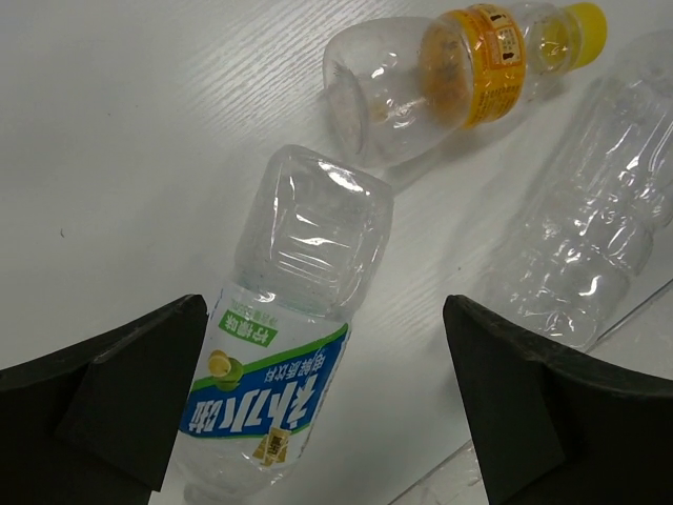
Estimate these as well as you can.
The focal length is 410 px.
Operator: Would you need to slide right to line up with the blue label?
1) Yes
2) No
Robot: 2
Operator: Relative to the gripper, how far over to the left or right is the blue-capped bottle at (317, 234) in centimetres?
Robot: Left by 0.4 centimeters.
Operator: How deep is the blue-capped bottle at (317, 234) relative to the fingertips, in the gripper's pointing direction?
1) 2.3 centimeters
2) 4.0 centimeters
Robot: 2
